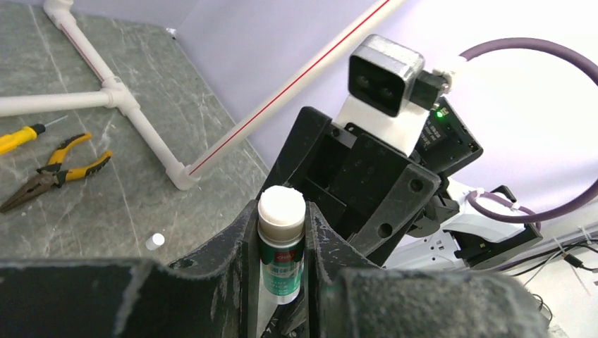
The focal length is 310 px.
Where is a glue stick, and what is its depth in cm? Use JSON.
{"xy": [281, 205], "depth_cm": 11.1}
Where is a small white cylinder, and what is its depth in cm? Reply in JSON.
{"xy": [156, 239], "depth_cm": 45.6}
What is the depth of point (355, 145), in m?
0.208
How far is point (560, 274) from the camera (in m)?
0.870
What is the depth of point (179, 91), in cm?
71.9
